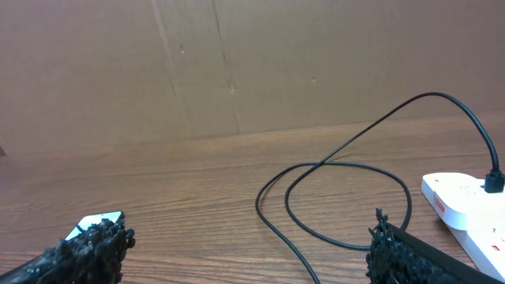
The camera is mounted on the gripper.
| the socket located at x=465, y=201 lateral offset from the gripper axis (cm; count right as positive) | 21.9 |
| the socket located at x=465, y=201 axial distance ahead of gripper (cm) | 14.0 |
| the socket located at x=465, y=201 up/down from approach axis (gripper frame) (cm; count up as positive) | -9.3 |
